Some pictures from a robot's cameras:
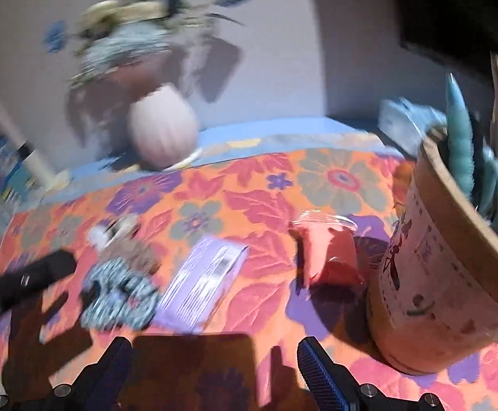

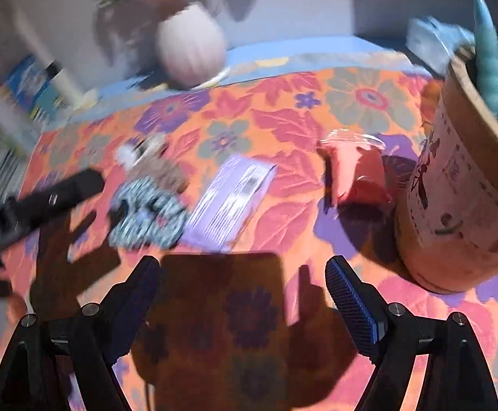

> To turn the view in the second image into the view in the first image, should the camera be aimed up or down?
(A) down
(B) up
(B)
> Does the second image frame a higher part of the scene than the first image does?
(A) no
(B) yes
(A)
